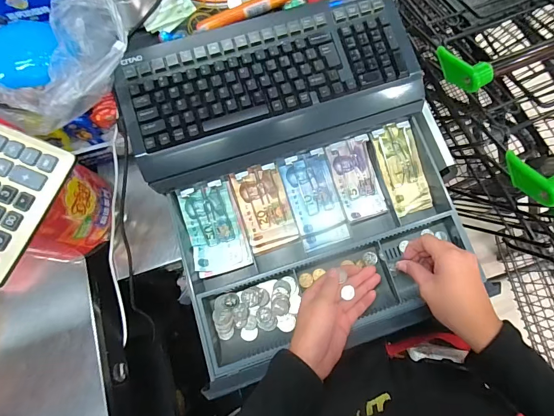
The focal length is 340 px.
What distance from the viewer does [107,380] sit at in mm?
529

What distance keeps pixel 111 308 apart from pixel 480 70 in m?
0.665

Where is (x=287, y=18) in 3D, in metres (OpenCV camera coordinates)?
(0.017, -0.265, 0.478)

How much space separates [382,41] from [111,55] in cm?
34.7

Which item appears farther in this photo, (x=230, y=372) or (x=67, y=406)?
(x=67, y=406)

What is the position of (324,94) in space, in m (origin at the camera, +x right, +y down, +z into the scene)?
(0.065, -0.152, 0.456)

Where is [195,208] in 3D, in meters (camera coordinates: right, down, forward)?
(-0.115, 0.001, 0.509)

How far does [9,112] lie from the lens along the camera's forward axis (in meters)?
0.471

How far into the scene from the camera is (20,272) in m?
0.586

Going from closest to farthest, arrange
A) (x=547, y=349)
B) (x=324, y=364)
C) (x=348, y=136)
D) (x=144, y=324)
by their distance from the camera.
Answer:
(x=324, y=364) → (x=348, y=136) → (x=144, y=324) → (x=547, y=349)

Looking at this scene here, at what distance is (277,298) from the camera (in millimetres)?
473

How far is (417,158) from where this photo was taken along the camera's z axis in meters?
0.501

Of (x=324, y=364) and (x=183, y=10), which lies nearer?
(x=324, y=364)

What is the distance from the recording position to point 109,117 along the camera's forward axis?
1.728ft

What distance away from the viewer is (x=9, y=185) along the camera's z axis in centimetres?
36.9

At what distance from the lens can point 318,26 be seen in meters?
0.472

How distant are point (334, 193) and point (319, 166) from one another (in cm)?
4.6

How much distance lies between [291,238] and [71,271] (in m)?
0.358

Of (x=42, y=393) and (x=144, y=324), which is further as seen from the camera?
(x=144, y=324)

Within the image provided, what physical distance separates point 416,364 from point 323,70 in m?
0.390

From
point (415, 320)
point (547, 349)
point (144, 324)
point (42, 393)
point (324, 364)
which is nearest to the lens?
point (324, 364)

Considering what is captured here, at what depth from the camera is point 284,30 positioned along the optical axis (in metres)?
0.474

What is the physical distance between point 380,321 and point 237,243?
227 mm
